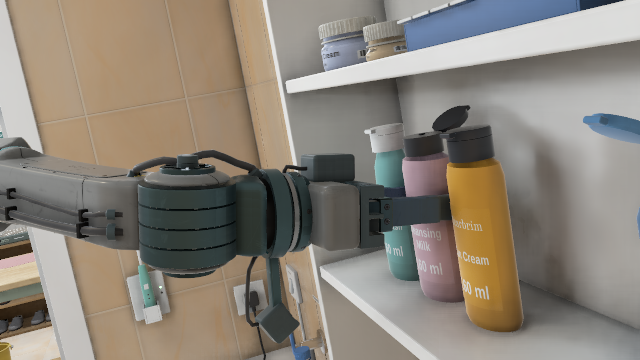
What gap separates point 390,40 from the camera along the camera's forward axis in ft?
1.689

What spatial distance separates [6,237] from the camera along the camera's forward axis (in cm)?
505.8

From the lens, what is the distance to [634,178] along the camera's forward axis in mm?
396

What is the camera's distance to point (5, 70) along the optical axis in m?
1.453

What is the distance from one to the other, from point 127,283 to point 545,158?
4.379ft

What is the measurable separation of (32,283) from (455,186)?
3.218 m

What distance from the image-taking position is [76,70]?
1.506 m

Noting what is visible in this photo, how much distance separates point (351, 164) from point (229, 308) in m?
1.278

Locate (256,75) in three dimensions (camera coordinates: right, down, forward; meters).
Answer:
(-0.153, -0.251, 1.468)

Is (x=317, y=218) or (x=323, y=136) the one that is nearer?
(x=317, y=218)

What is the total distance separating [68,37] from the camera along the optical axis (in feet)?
4.901

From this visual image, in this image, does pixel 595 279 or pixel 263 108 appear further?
pixel 263 108

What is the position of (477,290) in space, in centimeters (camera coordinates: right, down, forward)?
(11.9, 8.3, 46.1)

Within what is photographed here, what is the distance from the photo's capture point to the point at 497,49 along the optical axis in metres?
0.284

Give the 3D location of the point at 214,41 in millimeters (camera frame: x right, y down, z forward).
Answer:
(-276, -362, 1597)

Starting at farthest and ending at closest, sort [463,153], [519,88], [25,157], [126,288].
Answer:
[126,288] → [25,157] → [519,88] → [463,153]

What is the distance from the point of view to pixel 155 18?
60.95 inches

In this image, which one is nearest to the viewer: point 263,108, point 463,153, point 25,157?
point 463,153

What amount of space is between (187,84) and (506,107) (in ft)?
3.936

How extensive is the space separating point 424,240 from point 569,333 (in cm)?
14.1

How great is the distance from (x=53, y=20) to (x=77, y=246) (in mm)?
560

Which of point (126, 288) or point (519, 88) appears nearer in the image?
point (519, 88)

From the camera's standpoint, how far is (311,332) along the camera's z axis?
1.502 m
